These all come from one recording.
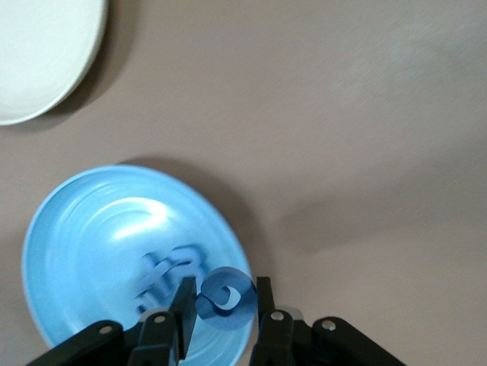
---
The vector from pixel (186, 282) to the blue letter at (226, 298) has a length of 0.023 metres.
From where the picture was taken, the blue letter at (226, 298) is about 0.155 metres away.
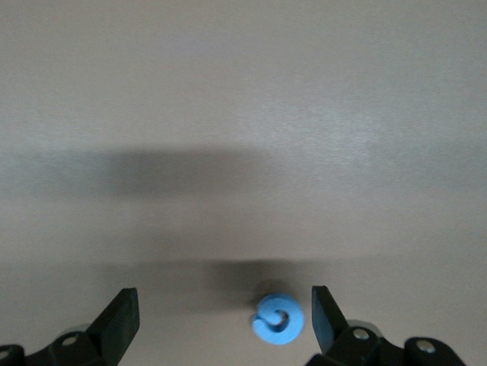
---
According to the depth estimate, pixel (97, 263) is 0.198 metres from the camera.
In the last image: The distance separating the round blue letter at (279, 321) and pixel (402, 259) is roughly 0.092 metres.
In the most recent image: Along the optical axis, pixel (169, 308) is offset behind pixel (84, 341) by 0.098 metres.
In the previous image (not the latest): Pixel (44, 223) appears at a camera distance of 0.246 metres.
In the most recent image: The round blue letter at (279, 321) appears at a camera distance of 0.194 metres.
